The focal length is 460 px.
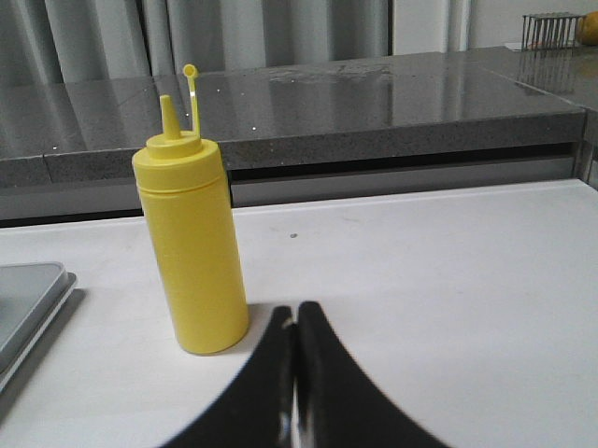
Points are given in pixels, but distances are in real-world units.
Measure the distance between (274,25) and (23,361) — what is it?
93.9 centimetres

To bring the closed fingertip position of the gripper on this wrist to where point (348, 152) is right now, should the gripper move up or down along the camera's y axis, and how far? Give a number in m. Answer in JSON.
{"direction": "up", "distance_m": 0.109}

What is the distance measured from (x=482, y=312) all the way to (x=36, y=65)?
3.735 ft

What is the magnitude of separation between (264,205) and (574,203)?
37.9cm

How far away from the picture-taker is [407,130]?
0.570 m

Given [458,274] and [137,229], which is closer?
[458,274]

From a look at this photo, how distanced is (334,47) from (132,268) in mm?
804

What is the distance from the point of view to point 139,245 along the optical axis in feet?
1.808

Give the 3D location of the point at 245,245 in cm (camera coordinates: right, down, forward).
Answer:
(-5.9, 3.8, 53.0)

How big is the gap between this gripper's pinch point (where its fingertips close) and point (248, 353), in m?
0.273

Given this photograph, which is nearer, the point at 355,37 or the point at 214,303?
the point at 214,303

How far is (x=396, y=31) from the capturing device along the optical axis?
108.3 centimetres

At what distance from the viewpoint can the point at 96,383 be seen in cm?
35.6

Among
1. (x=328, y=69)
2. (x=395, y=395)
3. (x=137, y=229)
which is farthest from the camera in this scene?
(x=328, y=69)

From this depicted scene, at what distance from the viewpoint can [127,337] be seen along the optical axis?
0.402 meters

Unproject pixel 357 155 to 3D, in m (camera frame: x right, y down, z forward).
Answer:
(0.078, -0.073, 0.582)

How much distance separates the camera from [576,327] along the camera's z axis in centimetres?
36.7

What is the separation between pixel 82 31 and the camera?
1.095 meters

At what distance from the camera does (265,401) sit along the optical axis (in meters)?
0.072

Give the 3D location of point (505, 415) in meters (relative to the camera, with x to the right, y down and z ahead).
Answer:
(0.135, 0.131, 0.299)

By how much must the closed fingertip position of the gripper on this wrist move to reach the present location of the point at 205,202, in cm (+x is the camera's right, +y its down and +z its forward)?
(-6.6, -4.0, 20.4)

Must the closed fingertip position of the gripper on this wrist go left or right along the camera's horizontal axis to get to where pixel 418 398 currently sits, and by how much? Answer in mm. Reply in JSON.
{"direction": "right", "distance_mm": 81}

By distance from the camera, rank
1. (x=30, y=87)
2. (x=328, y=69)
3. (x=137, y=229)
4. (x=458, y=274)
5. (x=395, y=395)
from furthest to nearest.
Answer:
(x=30, y=87), (x=328, y=69), (x=137, y=229), (x=458, y=274), (x=395, y=395)

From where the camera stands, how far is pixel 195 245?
0.330 m

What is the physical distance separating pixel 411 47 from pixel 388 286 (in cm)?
82.2

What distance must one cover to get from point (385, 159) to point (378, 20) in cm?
59.3

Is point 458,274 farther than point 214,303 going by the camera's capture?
Yes
